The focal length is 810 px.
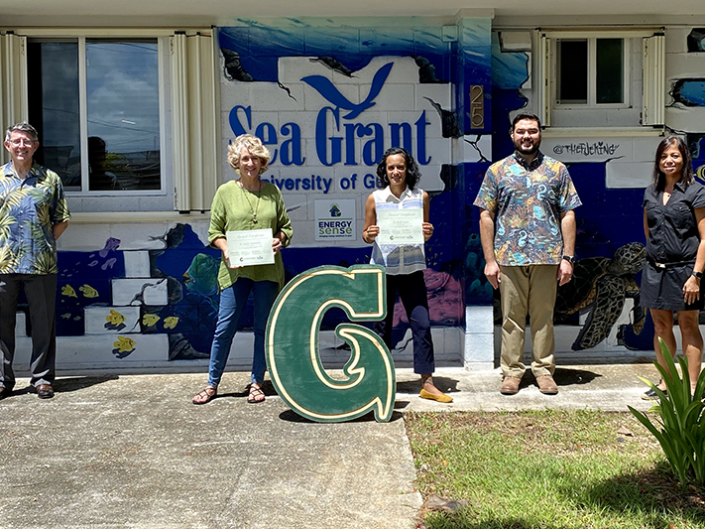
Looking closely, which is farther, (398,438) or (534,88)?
(534,88)

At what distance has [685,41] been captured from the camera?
7098mm

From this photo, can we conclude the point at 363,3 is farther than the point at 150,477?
Yes

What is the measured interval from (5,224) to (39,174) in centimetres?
46

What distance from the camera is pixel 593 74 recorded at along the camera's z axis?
7.13 m

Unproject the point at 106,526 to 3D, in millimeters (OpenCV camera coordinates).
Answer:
(-1150, 1224, 3800)

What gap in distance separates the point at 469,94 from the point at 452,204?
0.96 m

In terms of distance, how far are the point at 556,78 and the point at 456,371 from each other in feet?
8.88

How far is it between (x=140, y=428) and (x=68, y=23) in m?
3.59

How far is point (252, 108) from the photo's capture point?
275 inches

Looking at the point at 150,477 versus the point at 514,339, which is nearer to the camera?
the point at 150,477

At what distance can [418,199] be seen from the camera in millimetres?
5776

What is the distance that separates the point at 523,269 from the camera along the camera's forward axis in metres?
6.07

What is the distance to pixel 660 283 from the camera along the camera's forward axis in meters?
5.65

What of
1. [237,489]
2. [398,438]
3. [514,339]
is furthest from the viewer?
[514,339]

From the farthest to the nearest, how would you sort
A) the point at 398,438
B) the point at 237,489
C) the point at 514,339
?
the point at 514,339 → the point at 398,438 → the point at 237,489

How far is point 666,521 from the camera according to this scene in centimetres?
373

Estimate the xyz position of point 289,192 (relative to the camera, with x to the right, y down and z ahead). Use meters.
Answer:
(-0.55, -0.63, 7.05)

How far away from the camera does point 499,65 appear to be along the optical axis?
6978 millimetres

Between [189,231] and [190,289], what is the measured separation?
0.50 metres

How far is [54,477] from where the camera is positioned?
446cm

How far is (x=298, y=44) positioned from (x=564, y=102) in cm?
239

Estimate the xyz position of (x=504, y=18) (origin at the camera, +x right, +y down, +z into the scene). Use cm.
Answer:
(129, -210, 695)
